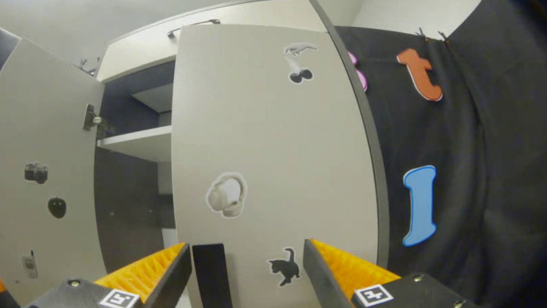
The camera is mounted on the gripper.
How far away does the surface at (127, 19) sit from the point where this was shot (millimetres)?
About 1078 millimetres from the camera.
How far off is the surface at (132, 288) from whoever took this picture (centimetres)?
Roughly 7.1 centimetres from the viewpoint.
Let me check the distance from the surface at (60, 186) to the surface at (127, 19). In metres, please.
It comes to 1.684 metres.
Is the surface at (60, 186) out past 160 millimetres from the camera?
yes
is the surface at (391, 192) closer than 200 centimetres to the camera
yes
